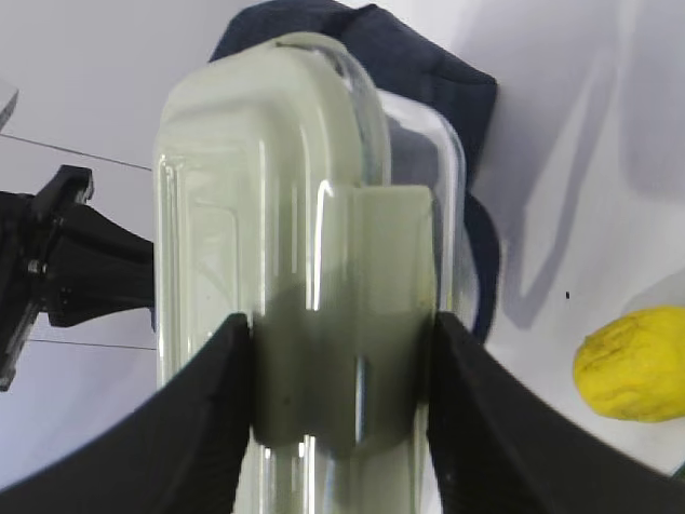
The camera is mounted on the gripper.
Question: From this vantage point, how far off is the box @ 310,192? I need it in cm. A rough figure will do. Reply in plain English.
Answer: The box @ 310,192 sits 10 cm from the camera.

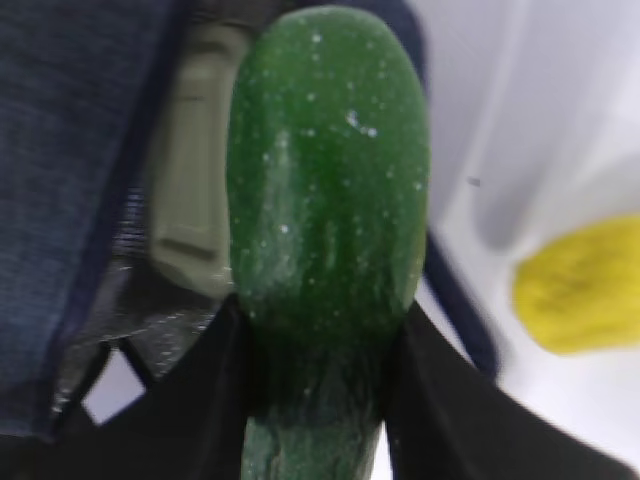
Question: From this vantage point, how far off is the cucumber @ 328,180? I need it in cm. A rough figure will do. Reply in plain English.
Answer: The cucumber @ 328,180 sits 8 cm from the camera.

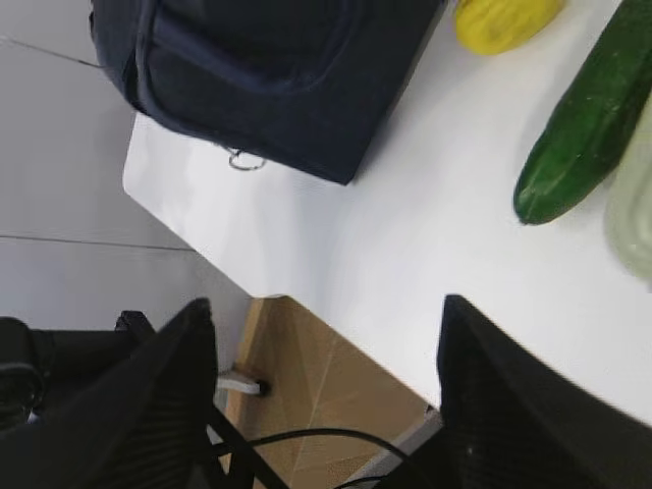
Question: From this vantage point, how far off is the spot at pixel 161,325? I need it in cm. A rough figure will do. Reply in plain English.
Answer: The spot at pixel 161,325 sits 153 cm from the camera.

